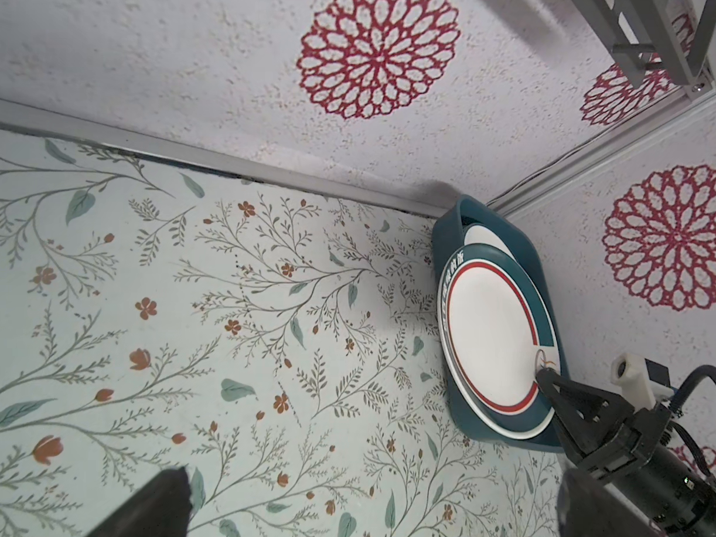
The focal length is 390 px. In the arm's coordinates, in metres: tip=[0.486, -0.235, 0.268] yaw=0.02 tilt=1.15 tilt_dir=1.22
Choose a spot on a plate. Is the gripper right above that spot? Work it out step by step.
Plate: pixel (497, 330)
Where the gripper would land: (119, 516)
Offset right in the picture: about 0.285 m
Offset up in the picture: about 0.157 m
Picture right, in the arm's axes = (cos(yaw), sin(yaw)) = (cos(0.02), sin(0.02)) = (1.000, 0.020)
Picture up, in the arm's axes = (-sin(yaw), cos(yaw)) = (-0.020, 1.000)
Move = offset right * picture right + offset up * picture up = 0.285 * (1.000, 0.020) + 0.157 * (-0.020, 1.000) = (0.282, 0.163) m
Target = tip + move = (0.486, -0.235) + (0.282, 0.163) = (0.768, -0.072) m
Length of the move = sqrt(0.282^2 + 0.163^2) = 0.326 m
Lined up (within 0.02 m)? 0.326 >= 0.02, so no
